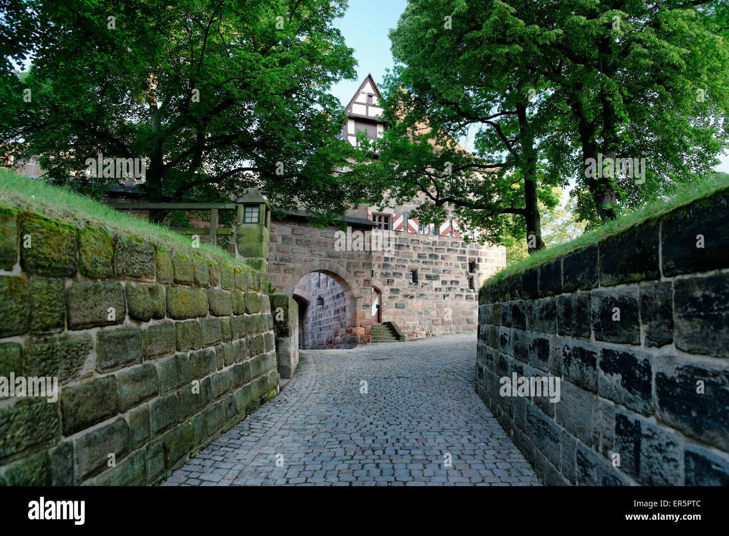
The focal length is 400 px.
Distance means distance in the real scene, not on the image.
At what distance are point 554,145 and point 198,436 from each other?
8.90 metres

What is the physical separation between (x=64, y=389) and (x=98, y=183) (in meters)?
10.5

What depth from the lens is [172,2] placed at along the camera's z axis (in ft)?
24.1

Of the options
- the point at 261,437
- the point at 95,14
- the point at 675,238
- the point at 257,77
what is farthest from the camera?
the point at 257,77

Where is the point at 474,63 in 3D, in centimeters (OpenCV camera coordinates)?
(214, -397, 775)

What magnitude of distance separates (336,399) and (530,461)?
333 cm

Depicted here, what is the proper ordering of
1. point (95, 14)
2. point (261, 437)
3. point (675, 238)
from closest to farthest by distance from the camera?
point (675, 238) < point (261, 437) < point (95, 14)

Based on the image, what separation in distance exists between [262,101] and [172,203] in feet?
12.3

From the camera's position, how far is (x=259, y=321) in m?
6.13

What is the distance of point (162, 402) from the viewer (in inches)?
121

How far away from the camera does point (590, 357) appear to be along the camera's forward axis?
95.3 inches

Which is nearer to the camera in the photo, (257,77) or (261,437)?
(261,437)

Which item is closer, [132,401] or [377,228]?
[132,401]

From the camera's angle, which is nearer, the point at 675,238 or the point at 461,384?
the point at 675,238

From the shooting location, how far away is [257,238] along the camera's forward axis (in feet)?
23.3

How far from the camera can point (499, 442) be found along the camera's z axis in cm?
413

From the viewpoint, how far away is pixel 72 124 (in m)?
8.91

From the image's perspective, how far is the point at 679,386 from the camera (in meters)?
1.65

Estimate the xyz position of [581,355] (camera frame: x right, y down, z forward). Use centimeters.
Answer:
(139, 56, 255)

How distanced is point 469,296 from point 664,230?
1974cm

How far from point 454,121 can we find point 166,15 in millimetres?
7216

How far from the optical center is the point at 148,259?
2.98 meters

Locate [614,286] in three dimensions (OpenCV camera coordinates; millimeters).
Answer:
(1350, 101, 2148)
